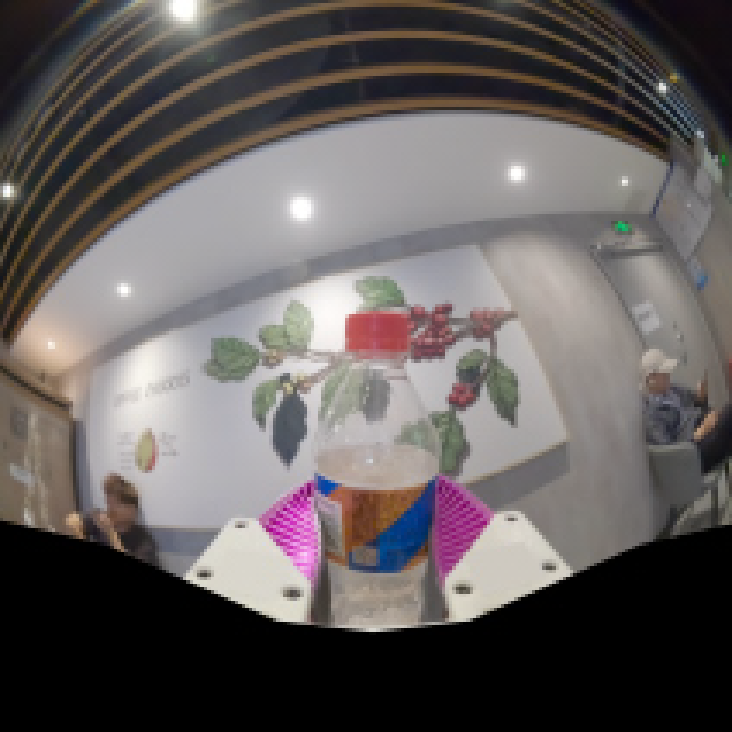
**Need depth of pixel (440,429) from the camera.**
Pixel (440,429) sits about 127.0 cm away.

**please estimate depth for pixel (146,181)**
Maybe 92.8 cm.

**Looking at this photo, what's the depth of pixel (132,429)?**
The depth is 143.9 cm.

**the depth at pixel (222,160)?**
I'd say 103.5 cm.

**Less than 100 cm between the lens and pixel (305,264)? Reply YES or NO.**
NO

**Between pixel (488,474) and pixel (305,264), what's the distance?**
Estimated: 153.3 cm.

